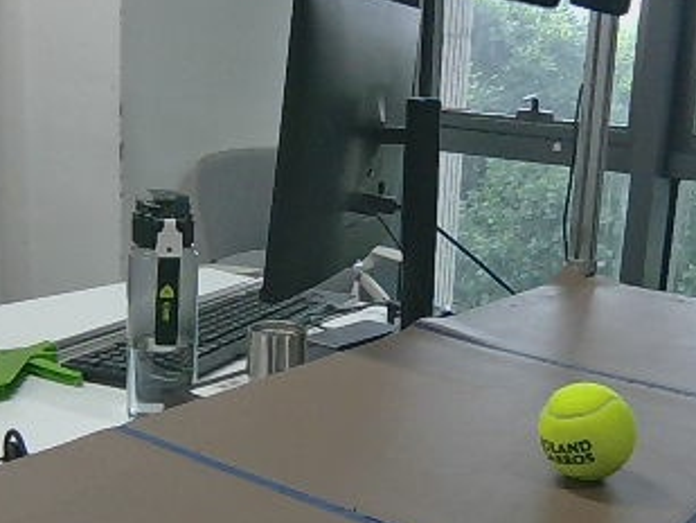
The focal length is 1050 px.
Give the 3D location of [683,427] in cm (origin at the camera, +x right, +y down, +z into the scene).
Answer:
(27.5, 13.6, 83.9)

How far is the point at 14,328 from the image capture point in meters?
1.401

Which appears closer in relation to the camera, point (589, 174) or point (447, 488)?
point (447, 488)

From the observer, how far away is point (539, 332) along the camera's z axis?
1.113m

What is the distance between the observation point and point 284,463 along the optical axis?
734 millimetres

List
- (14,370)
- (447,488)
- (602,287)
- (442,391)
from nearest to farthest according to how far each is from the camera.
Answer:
(447,488)
(442,391)
(14,370)
(602,287)

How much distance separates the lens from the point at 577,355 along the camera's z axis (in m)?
1.039

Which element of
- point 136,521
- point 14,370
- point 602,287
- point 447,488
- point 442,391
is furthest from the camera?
point 602,287

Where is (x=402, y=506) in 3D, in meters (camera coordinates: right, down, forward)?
(0.035, 0.158, 0.670)

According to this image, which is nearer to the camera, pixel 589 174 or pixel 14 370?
pixel 14 370

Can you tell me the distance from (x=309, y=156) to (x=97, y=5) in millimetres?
1456

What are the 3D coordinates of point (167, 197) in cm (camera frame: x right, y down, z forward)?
(-17.8, -6.3, 105.8)

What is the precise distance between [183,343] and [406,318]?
32.7 cm

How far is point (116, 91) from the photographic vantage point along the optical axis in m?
2.376

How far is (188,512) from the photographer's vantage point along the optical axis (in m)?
0.652

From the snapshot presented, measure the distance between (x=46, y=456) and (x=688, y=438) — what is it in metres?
0.485

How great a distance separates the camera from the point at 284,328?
101.7 cm

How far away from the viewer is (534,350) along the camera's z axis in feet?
3.451

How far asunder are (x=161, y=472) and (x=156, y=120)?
6.041 feet

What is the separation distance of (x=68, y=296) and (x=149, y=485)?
0.942 meters

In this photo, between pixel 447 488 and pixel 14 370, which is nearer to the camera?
pixel 447 488

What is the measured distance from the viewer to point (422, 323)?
112.7 centimetres

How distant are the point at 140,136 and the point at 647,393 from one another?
5.663ft
